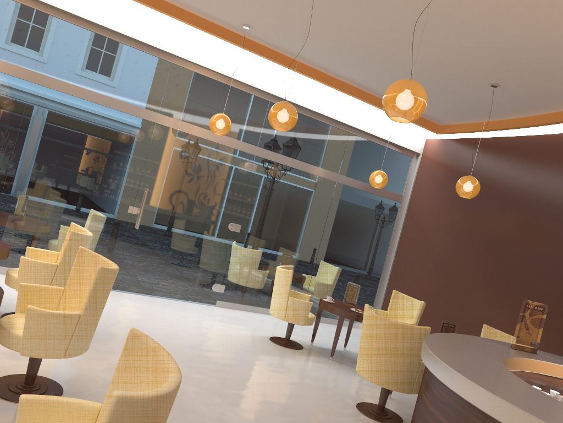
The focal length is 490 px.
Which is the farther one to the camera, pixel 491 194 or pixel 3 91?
pixel 491 194

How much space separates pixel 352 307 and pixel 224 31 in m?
4.25

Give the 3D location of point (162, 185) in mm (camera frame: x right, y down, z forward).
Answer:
(-1754, -385, 7185)

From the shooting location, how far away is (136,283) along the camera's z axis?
7174 mm

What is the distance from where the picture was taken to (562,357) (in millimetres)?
4220

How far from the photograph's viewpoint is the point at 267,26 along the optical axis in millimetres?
6338

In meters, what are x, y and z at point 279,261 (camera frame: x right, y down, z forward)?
(-0.03, 0.84, 8.25)

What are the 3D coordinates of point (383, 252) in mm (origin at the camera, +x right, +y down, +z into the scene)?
(1939, 779, 9267)

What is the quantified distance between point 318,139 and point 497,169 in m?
2.91

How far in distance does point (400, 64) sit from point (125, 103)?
3.79 meters

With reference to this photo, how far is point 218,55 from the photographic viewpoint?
7.27m

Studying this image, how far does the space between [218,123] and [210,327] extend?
268 centimetres

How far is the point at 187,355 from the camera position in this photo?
5.11 metres

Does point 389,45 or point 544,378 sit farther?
point 389,45

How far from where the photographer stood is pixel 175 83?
7.10 m

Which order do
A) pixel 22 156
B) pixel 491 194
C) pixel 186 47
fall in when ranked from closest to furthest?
1. pixel 22 156
2. pixel 186 47
3. pixel 491 194

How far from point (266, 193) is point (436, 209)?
3088 millimetres

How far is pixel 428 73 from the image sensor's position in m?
6.50

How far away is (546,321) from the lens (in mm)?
6337

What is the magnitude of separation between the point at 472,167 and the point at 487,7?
4.09 m

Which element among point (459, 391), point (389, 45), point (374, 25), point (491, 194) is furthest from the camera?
point (491, 194)

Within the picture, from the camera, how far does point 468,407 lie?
249 centimetres
